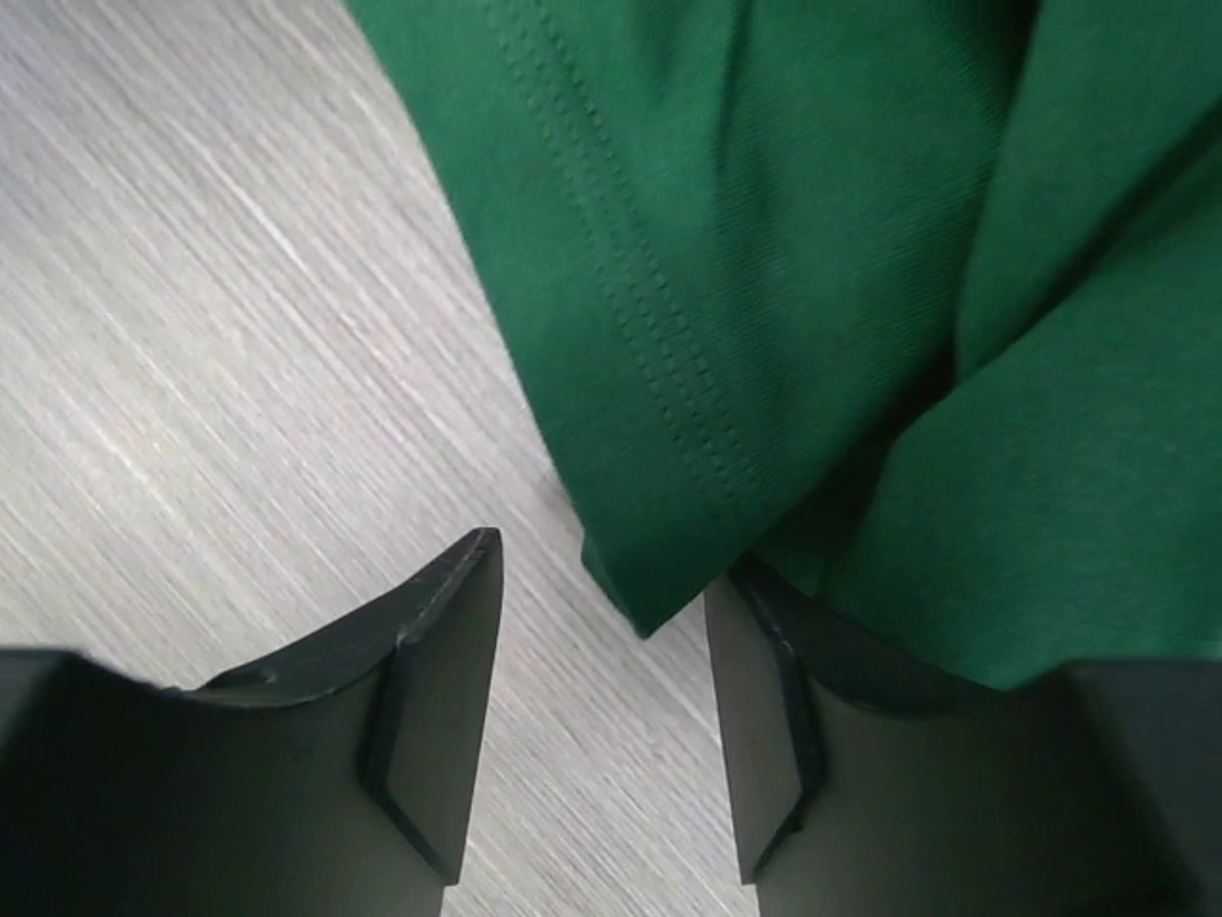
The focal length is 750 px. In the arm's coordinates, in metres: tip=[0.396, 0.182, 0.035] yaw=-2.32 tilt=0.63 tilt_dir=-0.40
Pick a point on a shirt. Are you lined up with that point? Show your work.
Shirt: at (650, 383)
Spot straight below the gripper: (621, 517)
Offset right in the picture ~ 0.016 m
Offset up in the picture ~ 0.040 m
Picture right, in the arm's axes = (cos(yaw), sin(yaw)) = (cos(-2.32), sin(-2.32)) = (-0.681, -0.732)
Picture up, in the arm's axes = (-sin(yaw), cos(yaw)) = (0.732, -0.681)
Move = offset right * picture right + offset up * picture up = 0.016 * (-0.681, -0.732) + 0.040 * (0.732, -0.681) = (0.018, -0.039) m
Goal = tip + move = (0.396, 0.182) + (0.018, -0.039) = (0.414, 0.143) m
Distance to move = sqrt(0.018**2 + (-0.039)**2) = 0.043 m
Lined up (within 0.02 m)? 0.043 >= 0.02, so no
